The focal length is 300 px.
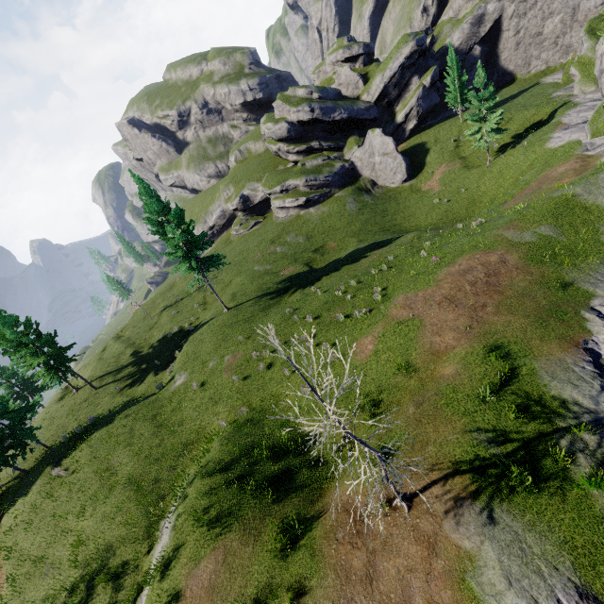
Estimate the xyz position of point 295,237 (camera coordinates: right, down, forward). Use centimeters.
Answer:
(-90, -950, 4438)

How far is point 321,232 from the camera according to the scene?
142 feet

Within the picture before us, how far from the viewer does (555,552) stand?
786cm

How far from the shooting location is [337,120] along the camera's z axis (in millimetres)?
47781

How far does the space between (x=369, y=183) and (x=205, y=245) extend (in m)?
32.2

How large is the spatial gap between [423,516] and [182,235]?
85.0 feet

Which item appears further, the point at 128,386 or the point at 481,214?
the point at 128,386

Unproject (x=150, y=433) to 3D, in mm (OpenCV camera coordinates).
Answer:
(-10713, 9311, 21359)

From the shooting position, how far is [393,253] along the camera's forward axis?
2989 cm

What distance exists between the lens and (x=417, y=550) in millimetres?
9102

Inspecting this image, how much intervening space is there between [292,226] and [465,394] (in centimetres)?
3865

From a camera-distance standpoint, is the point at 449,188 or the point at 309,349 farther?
the point at 449,188

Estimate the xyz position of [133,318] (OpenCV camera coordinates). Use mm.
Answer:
(-26043, 2553, 46688)

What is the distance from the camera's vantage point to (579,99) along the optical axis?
35.7 m

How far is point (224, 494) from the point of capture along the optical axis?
13.5 m

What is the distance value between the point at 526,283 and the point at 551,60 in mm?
53755

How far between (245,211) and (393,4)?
60.2 metres

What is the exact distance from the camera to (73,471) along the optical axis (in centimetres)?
2156

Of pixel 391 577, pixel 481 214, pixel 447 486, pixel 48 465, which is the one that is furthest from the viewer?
pixel 481 214

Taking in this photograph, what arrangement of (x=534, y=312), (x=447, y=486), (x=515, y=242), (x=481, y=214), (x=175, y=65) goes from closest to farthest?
(x=447, y=486), (x=534, y=312), (x=515, y=242), (x=481, y=214), (x=175, y=65)

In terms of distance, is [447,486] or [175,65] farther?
[175,65]

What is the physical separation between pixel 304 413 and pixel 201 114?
73.1 m

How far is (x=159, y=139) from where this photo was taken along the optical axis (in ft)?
223
